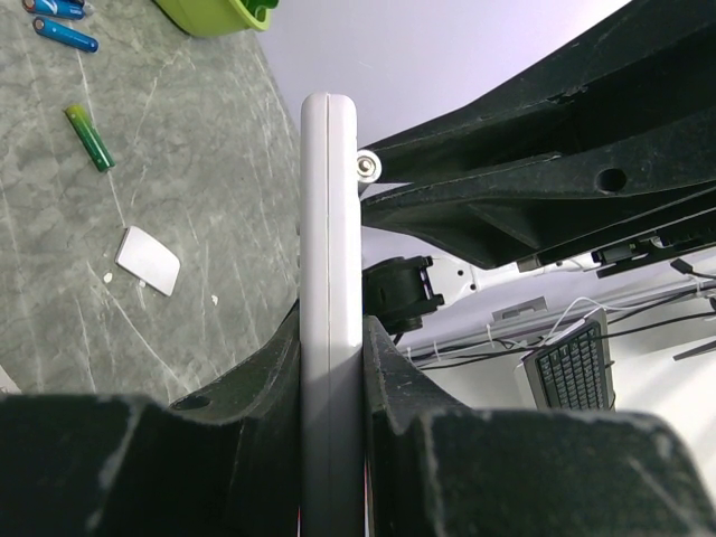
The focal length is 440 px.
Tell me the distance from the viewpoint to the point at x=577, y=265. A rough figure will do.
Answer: Close to 20 in.
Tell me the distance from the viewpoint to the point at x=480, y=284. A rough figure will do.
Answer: Close to 20 in.
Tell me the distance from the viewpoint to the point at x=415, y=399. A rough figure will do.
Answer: Close to 3 in.
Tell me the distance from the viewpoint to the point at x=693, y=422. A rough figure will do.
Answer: Close to 38 in.
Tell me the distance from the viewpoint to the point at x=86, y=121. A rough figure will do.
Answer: Close to 11 in.
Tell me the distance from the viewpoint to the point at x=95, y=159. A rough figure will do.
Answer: Close to 12 in.
